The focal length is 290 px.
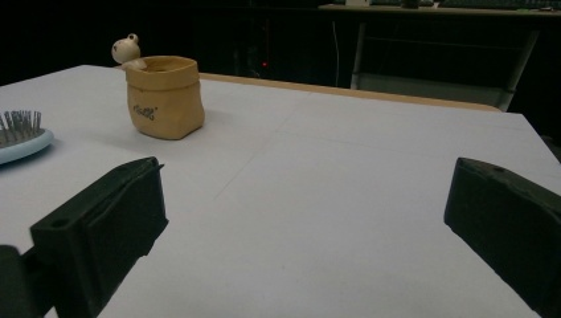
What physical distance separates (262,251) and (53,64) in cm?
140.7

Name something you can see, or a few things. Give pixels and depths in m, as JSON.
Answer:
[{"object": "tan pouch", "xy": [164, 97], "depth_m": 0.296}]

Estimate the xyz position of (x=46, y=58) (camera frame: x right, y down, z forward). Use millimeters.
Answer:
(-929, -404, 1140)

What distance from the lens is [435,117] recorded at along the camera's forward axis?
39.0 cm

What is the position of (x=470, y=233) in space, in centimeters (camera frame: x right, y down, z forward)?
(5.4, 2.1, 8.1)

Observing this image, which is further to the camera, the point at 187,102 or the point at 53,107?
the point at 53,107

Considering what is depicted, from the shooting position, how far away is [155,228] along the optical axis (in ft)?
0.277

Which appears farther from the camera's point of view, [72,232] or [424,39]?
[424,39]

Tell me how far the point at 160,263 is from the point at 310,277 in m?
0.095

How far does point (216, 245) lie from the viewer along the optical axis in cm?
19.6

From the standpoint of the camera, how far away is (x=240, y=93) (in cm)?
45.9

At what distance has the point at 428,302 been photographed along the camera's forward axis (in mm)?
163

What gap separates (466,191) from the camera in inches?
3.23

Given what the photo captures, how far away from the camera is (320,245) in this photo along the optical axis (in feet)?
0.649

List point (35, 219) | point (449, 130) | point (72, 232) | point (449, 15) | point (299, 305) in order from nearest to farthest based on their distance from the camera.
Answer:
point (72, 232) → point (299, 305) → point (35, 219) → point (449, 130) → point (449, 15)

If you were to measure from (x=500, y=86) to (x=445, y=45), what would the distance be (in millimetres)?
378

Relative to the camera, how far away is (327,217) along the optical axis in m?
0.220

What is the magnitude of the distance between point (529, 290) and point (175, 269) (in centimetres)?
17.1
